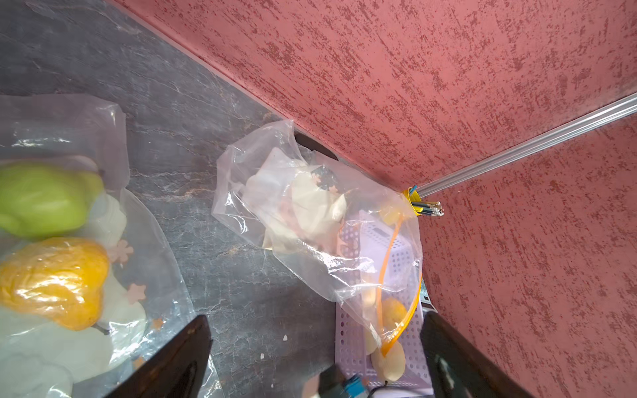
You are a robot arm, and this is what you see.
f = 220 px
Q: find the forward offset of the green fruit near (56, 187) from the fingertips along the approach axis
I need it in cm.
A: 14.6 centimeters
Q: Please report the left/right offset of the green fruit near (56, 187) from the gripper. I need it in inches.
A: left 10.4 inches
